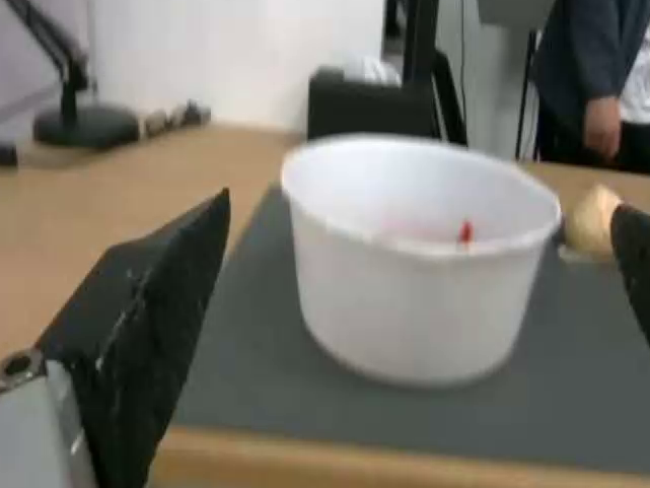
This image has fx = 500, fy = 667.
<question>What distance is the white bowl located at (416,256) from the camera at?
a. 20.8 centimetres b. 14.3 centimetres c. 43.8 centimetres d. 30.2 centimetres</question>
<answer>d</answer>
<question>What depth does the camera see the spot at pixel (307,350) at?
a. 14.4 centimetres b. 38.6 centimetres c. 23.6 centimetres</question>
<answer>b</answer>
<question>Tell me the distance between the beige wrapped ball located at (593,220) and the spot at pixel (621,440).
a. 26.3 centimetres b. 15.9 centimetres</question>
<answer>a</answer>
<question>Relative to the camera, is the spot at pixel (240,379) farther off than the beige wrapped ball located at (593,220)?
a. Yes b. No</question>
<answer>b</answer>
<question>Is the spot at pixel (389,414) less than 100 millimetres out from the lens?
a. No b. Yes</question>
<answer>a</answer>
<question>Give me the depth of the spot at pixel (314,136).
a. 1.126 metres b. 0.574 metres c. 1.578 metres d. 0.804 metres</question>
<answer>d</answer>
